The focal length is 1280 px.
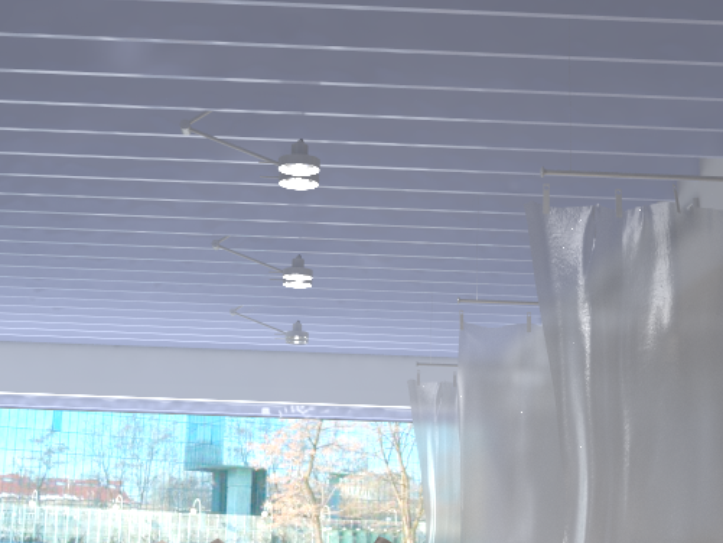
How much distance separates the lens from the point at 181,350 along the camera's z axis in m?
11.3

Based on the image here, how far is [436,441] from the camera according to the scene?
8.41 m

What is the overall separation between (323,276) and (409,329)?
222cm

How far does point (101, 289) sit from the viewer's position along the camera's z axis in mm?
8878

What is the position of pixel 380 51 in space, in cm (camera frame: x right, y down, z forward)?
(7, -78, 454)

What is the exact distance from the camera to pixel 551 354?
416 centimetres

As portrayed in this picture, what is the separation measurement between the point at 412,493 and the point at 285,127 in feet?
26.1

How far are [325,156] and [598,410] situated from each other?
2264mm

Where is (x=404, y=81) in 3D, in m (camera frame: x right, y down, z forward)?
(0.16, -0.72, 4.86)

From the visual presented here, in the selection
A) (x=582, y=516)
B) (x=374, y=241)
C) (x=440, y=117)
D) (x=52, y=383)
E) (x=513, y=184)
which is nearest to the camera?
(x=582, y=516)

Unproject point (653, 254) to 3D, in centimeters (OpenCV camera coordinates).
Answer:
(95, -5, 419)

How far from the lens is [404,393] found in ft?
37.2

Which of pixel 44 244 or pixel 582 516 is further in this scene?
pixel 44 244

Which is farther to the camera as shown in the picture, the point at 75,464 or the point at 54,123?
the point at 75,464

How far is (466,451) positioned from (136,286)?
3.47 meters

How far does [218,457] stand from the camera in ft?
42.3

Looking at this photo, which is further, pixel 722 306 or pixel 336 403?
pixel 336 403

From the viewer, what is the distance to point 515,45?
4540 millimetres

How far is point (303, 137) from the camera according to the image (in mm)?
5524

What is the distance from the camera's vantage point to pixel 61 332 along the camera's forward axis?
10899mm

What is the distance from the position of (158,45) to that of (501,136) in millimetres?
1583

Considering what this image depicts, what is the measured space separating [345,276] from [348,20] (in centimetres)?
386

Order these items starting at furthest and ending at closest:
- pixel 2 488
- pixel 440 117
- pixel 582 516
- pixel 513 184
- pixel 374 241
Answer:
1. pixel 2 488
2. pixel 374 241
3. pixel 513 184
4. pixel 440 117
5. pixel 582 516
